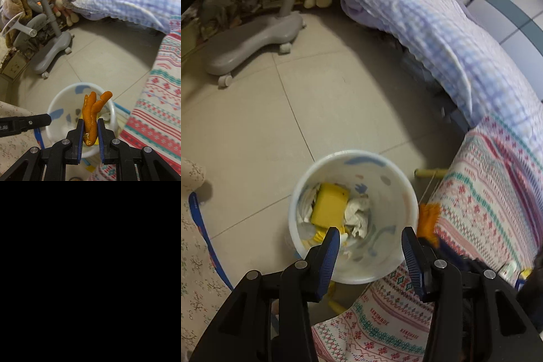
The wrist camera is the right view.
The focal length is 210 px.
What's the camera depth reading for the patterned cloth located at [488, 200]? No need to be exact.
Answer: 11 inches from the camera.
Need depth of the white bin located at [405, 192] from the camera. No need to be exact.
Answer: Estimated at 10 inches.
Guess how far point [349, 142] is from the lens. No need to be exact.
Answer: Point [349, 142] sits about 23 inches away.
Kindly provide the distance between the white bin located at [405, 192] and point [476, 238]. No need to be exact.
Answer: About 7 inches.
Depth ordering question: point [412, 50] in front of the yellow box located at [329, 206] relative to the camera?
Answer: No
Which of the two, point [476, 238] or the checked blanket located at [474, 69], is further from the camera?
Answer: The farther one is the checked blanket located at [474, 69].
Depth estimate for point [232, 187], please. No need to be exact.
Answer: Its depth is about 18 inches.
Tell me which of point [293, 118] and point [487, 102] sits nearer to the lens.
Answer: Closer: point [487, 102]
